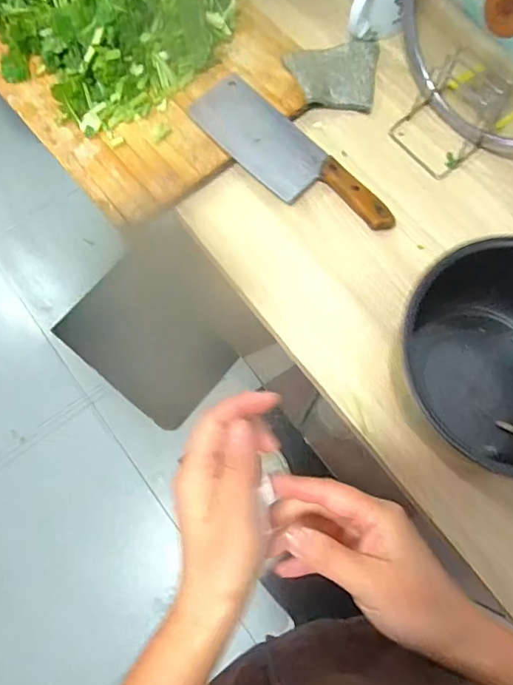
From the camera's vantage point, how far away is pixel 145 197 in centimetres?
61.6

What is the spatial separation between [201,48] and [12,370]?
3.297ft

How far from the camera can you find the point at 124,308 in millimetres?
1423

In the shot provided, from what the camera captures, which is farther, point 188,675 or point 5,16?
point 5,16

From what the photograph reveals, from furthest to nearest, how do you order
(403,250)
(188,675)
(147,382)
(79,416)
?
(147,382), (79,416), (403,250), (188,675)

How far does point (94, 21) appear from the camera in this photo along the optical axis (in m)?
0.627

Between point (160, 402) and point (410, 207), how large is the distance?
102.2 cm

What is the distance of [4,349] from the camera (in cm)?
132.2

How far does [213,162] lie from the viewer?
2.050ft

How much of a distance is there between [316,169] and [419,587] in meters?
0.507

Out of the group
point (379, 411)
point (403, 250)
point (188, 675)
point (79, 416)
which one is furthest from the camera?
point (79, 416)

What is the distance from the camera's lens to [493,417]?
53.2cm

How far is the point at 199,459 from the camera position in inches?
10.31

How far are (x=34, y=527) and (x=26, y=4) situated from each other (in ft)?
3.729

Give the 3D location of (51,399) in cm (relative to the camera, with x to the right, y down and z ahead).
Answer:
(-54.8, 15.1, 128.7)

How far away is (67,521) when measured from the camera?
4.113ft

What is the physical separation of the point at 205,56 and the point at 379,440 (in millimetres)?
549

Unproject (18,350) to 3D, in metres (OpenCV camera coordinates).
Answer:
(-0.649, 0.022, 1.321)

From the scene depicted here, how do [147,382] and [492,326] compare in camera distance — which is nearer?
[492,326]

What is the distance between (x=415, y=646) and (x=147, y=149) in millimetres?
604

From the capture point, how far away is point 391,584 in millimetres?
254

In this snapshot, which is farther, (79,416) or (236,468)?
(79,416)

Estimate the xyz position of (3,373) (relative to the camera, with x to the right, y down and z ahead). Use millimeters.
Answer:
(-688, 86, 1314)
